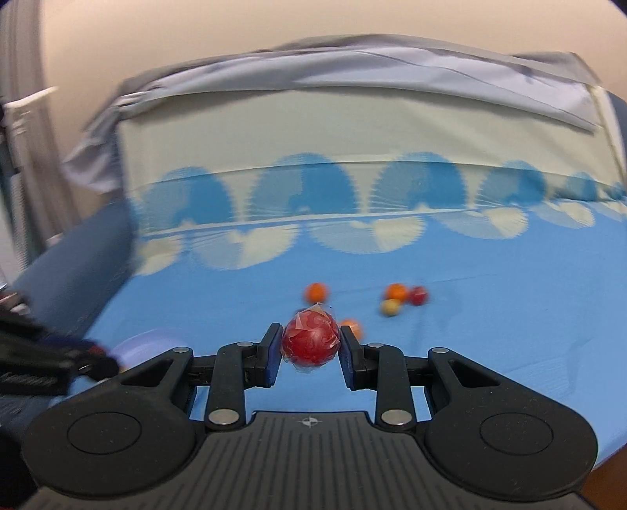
| nearest to cam (pixel [511, 316]|pixel [539, 133]) | Pixel [511, 316] |
| camera-to-pixel [221, 339] distance | 0.444 metres |
| pixel [116, 268]/pixel [223, 373] farther from lens | Pixel [116, 268] |
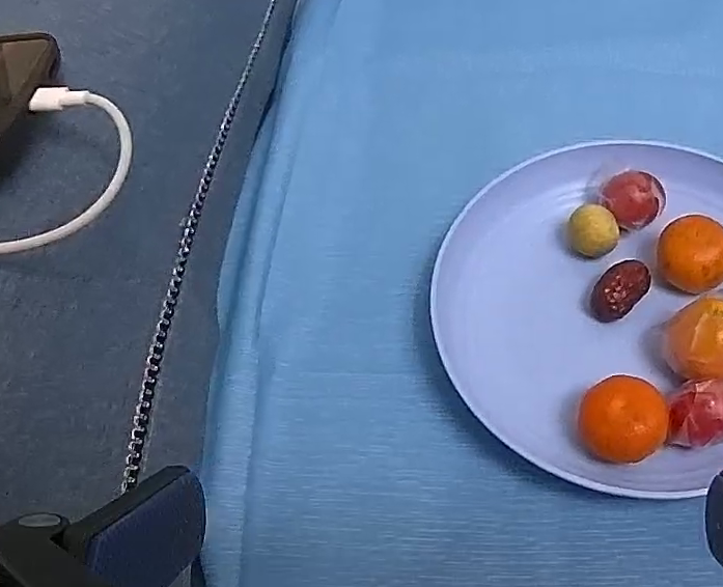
| nearest to cam (pixel [58, 71]|pixel [433, 185]) | Pixel [58, 71] |
| camera-to-pixel [364, 28] distance | 0.519 metres |
| pixel [231, 441]/pixel [489, 120] farther from lens | Pixel [489, 120] |
